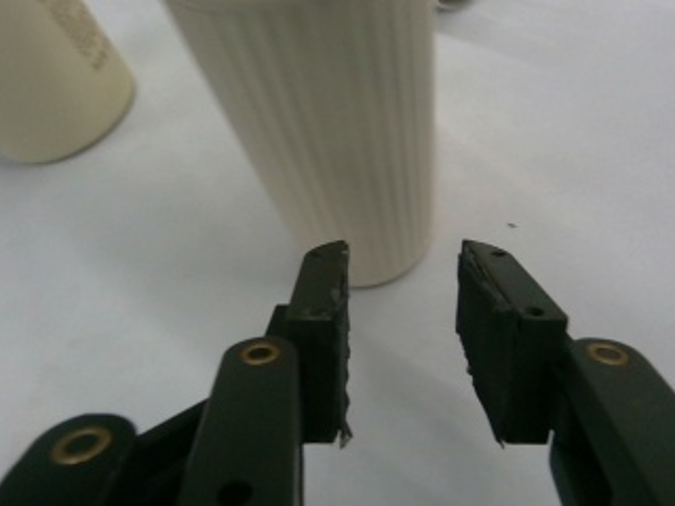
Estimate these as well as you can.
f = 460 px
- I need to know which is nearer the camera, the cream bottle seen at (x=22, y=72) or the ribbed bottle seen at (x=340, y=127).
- the ribbed bottle
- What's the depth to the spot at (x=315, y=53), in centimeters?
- ~9.3 centimeters
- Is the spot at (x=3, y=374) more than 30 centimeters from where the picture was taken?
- no
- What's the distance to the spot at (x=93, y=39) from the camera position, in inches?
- ~8.7 inches
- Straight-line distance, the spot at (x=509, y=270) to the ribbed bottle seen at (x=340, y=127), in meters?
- ~0.052 meters
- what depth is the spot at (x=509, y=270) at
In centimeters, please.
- ~8.7 centimeters
